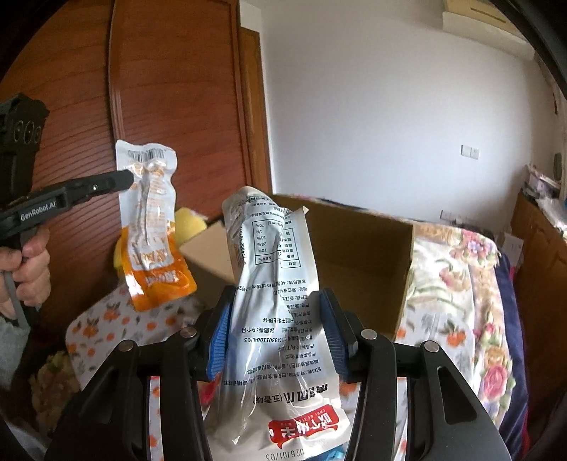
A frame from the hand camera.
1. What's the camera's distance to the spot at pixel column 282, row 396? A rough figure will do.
Approx. 0.08 metres.
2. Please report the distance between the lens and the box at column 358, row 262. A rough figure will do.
Approx. 0.40 metres.
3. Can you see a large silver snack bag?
Yes.
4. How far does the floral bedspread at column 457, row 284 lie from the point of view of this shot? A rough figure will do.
Approx. 0.63 metres.
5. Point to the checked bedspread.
I can't see the checked bedspread here.
